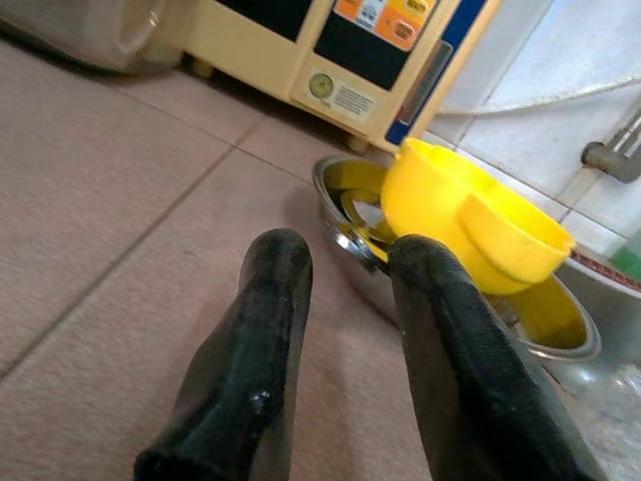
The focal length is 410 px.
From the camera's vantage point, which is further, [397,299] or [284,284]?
[397,299]

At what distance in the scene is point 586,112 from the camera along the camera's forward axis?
50.1cm

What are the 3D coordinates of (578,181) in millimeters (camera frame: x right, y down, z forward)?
(342, -78, 544)

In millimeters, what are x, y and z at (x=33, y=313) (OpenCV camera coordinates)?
(-77, 19, 106)

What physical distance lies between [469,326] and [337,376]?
0.270 ft

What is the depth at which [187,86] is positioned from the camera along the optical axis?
0.32 meters

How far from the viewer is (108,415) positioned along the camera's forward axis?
0.308 feet

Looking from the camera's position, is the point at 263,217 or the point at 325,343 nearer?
the point at 325,343

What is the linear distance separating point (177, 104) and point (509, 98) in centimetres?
40.0

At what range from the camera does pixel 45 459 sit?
3.23 inches

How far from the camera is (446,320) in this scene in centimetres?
6.7

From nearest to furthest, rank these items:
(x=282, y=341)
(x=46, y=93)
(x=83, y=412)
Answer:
(x=282, y=341)
(x=83, y=412)
(x=46, y=93)

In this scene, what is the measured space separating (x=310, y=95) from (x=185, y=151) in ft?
0.47

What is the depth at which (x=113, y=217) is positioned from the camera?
0.496 ft

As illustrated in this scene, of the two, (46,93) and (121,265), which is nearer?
(121,265)

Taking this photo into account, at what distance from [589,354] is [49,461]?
0.603ft

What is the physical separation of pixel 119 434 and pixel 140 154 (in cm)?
14.4

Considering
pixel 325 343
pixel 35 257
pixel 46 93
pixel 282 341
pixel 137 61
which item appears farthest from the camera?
pixel 137 61

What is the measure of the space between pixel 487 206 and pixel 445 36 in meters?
0.20

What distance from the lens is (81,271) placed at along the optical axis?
4.89 inches

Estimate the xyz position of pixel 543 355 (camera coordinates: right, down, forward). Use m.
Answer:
(0.085, 0.045, 0.157)

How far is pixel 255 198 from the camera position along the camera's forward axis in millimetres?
219

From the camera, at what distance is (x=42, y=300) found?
0.11 metres
